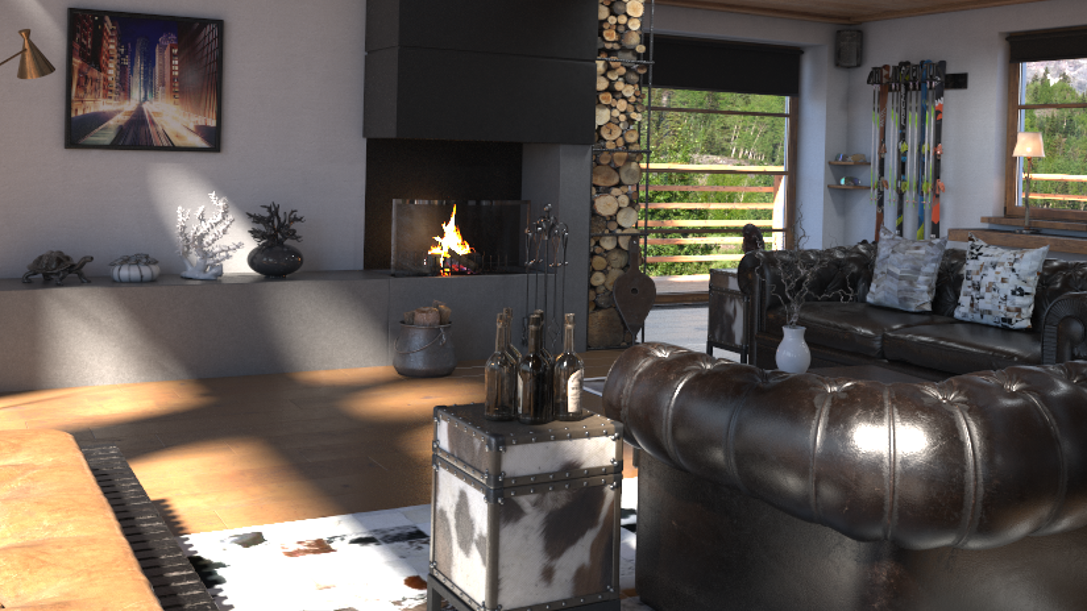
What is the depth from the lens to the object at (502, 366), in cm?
316.5
